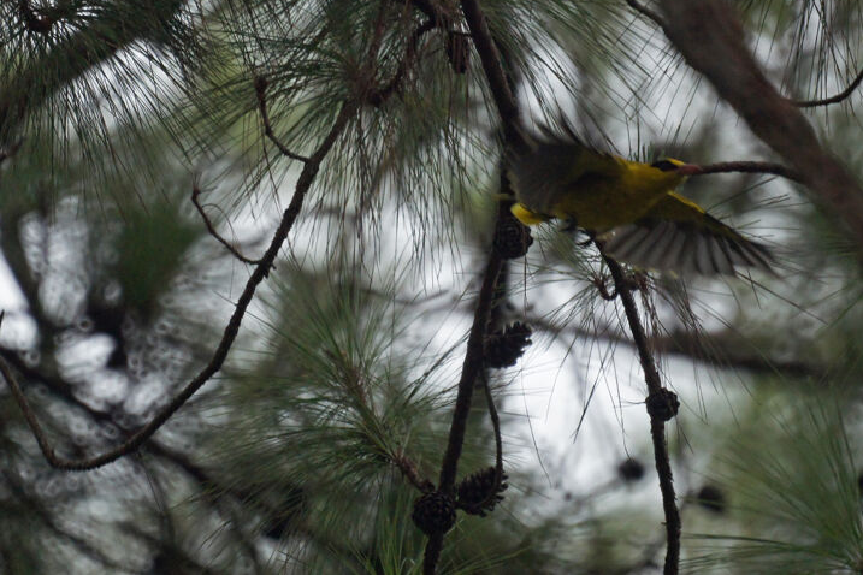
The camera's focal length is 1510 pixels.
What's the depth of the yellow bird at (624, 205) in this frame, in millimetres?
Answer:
1367
